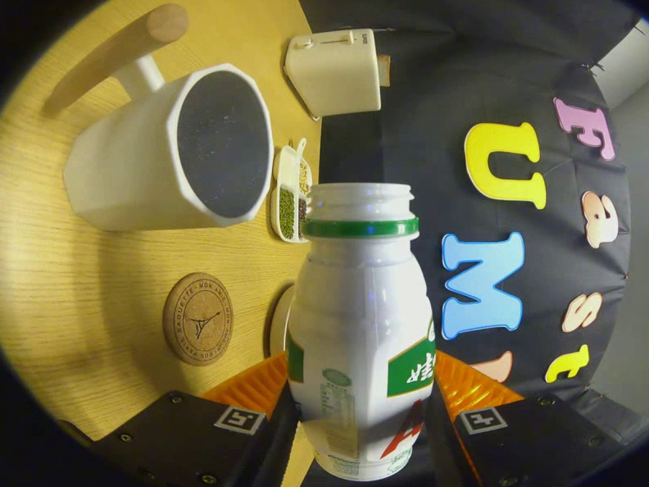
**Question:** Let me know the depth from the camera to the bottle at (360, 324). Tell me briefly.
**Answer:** Around 78 mm.

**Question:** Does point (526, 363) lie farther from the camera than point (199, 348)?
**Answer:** Yes

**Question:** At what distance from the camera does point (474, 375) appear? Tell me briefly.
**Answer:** Roughly 92 mm.

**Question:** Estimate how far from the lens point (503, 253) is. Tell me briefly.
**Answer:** Roughly 629 mm.

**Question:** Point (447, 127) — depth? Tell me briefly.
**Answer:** 644 mm from the camera.

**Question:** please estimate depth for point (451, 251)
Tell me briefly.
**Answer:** The depth is 663 mm.

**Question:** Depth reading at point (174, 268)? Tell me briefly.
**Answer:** 185 mm or so.

